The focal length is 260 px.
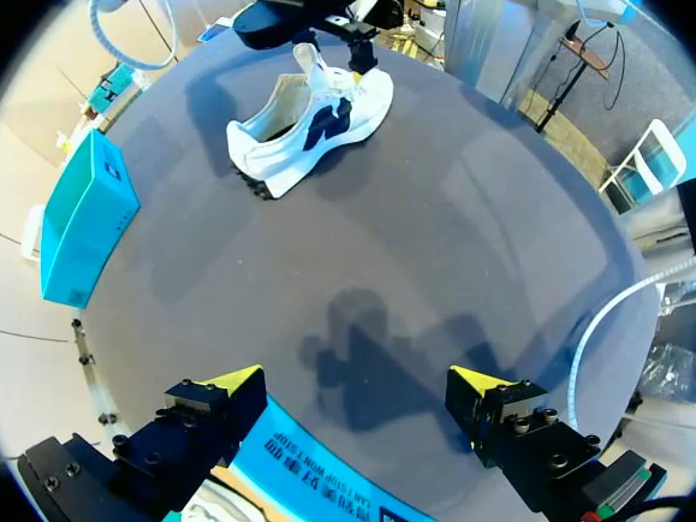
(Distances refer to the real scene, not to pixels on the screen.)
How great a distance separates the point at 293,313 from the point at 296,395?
0.103 meters

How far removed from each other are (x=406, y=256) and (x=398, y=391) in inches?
6.49

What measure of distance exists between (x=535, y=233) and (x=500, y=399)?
342 millimetres

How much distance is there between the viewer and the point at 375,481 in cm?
23.5

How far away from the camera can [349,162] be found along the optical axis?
35.4 cm

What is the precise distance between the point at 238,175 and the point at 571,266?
55.0cm

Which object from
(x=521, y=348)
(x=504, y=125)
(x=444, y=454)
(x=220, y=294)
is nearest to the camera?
(x=444, y=454)

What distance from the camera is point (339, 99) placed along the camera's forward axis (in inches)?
11.56

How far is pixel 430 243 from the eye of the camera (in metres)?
0.311

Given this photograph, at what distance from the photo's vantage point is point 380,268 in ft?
1.012

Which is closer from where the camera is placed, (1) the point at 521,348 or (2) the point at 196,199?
(1) the point at 521,348

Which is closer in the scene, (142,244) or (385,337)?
(385,337)

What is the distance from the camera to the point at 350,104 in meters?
0.312

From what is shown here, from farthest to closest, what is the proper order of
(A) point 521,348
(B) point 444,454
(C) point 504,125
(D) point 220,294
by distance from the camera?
1. (C) point 504,125
2. (D) point 220,294
3. (A) point 521,348
4. (B) point 444,454

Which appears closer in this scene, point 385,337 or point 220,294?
point 385,337

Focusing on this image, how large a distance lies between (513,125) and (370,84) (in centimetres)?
27.9

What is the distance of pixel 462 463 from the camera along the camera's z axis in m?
0.229

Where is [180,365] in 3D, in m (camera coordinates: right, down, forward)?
(-0.252, 0.151, 0.297)

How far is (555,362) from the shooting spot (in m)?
0.249

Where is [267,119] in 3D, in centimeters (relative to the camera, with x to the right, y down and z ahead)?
(-11.2, -19.6, 30.1)

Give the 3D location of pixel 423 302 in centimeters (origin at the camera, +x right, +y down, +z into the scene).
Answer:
(9.1, 4.9, 29.3)

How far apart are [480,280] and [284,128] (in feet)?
1.140

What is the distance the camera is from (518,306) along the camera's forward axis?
27.8 centimetres
